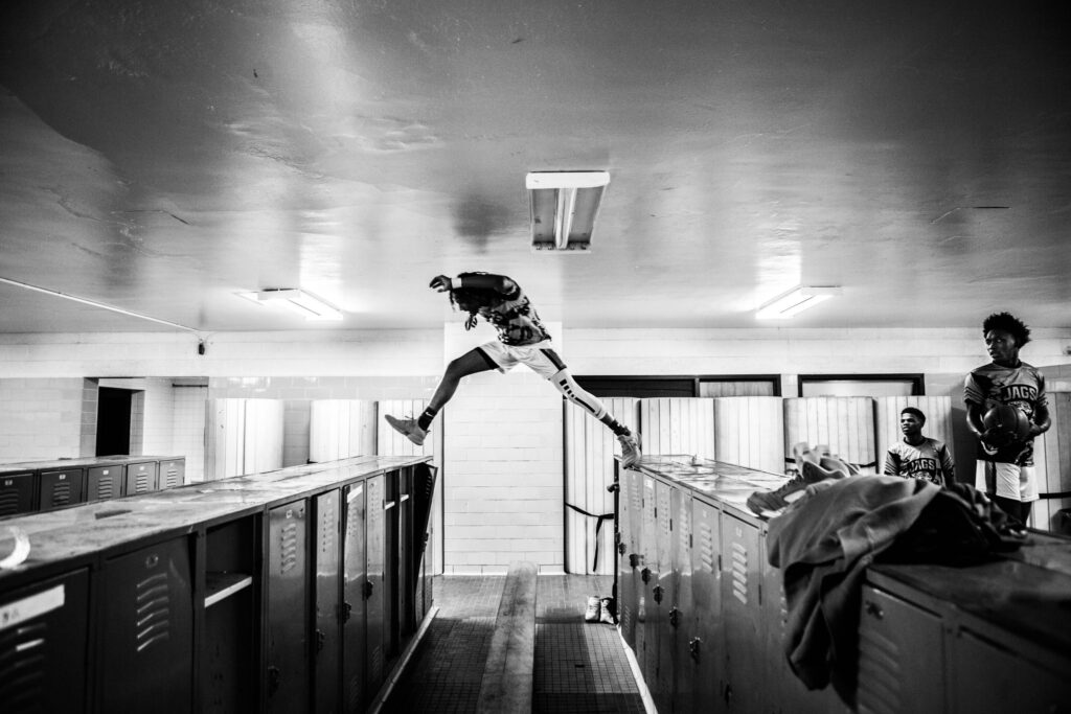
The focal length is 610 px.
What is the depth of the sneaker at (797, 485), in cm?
202.1
